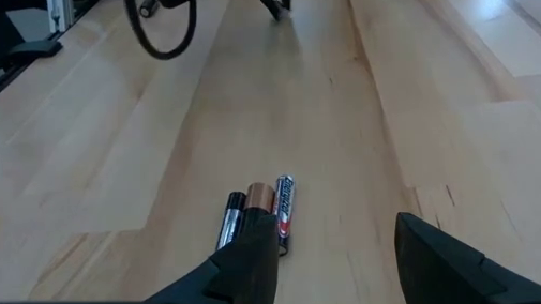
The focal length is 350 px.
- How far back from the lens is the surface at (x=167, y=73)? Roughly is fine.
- Around 31 cm
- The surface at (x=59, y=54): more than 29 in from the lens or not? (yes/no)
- No
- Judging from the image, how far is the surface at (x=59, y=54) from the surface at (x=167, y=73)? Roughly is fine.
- Around 15 cm
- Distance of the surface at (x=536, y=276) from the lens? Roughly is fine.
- Around 13 cm
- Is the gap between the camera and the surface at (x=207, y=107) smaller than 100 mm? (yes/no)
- No
